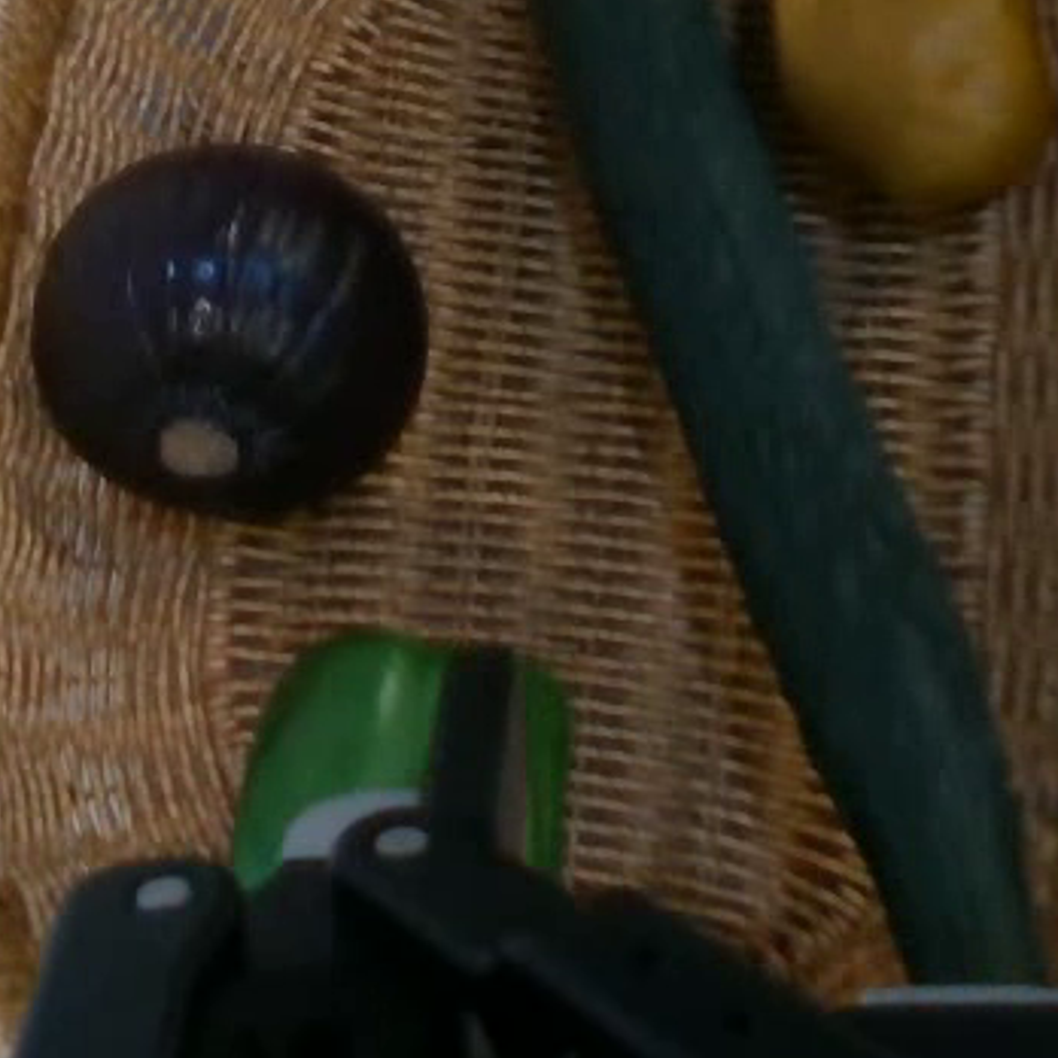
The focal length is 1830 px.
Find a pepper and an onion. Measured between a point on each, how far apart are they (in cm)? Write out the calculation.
Pepper: pixel (399, 752), depth ≈ 33.4 cm
Onion: pixel (226, 323), depth ≈ 35.6 cm
Difference across the image ≈ 8.6 cm
Depth difference = 35.6 - 33.4 = 2.2 cm
Straight-line distance = √(difference across the image² + depth difference²) = √(8.6² + 2.2²) = 8.9 cm
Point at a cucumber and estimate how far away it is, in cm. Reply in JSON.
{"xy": [773, 366], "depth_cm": 35.7}
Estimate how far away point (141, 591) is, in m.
0.41
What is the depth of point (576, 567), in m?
0.40
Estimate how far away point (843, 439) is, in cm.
35.0
